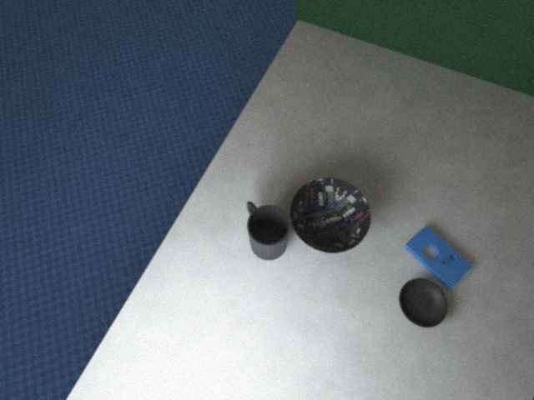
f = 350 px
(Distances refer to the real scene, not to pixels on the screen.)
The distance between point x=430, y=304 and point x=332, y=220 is 25 centimetres.
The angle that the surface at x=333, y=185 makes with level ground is 66 degrees.
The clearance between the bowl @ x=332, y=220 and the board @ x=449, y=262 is 11 centimetres.
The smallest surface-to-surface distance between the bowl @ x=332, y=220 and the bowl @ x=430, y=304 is 13 centimetres.
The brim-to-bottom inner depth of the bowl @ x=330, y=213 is 7 centimetres.
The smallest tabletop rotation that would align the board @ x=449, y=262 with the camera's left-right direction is 50 degrees.
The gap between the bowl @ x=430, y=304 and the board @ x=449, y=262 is 2 centimetres.
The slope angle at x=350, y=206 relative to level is 65 degrees.
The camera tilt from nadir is 23 degrees.
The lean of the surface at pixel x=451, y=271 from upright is 90 degrees.
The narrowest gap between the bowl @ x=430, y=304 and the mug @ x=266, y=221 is 24 centimetres.
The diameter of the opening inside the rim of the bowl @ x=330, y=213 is 16 centimetres.
